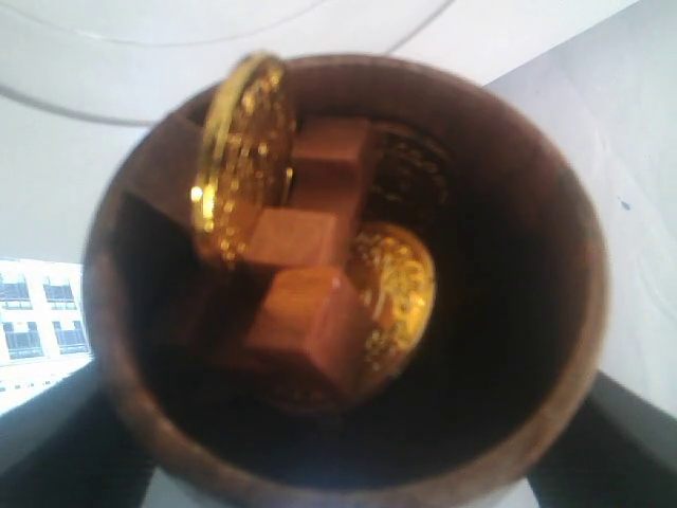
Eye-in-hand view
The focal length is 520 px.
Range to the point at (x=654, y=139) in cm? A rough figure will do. 50
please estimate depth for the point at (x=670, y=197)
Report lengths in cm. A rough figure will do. 49
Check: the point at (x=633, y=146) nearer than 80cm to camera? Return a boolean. True
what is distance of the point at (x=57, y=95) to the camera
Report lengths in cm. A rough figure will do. 30
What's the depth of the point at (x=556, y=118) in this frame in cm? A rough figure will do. 54
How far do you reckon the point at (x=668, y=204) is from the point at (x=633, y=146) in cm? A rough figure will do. 6
